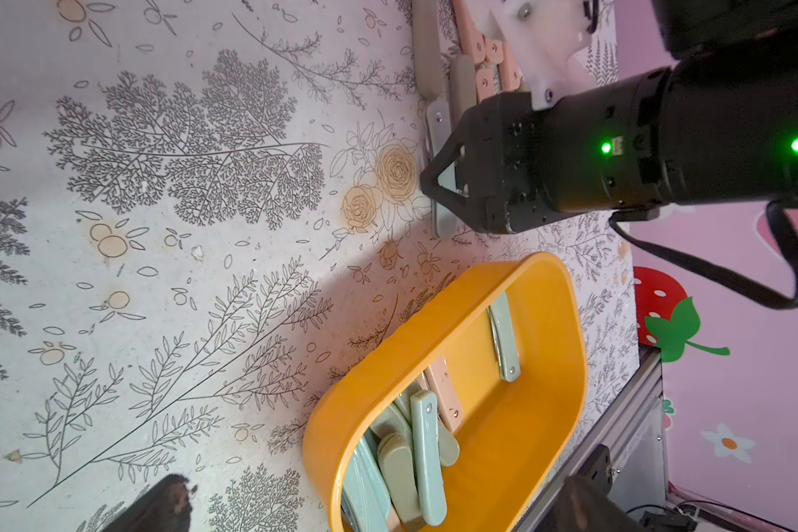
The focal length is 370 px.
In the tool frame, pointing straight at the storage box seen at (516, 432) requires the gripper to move down.
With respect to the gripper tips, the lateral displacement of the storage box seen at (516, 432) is 5 inches right.
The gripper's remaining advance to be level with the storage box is 7 inches.
